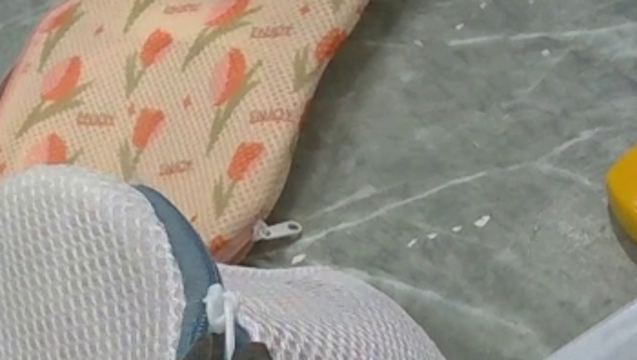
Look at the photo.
The camera's distance to point (626, 4) comes out to 15in.
Point (255, 144) appears at a camera distance of 14in.
The segment joining point (171, 350) and point (19, 197) has a length of 3in.
Of point (70, 22) and point (171, 350), the camera is farther from point (70, 22).
The direct distance between point (370, 84) and point (70, 22) works out to 7in.
The Euclidean distance from point (550, 235) to point (255, 144) measures 5in.
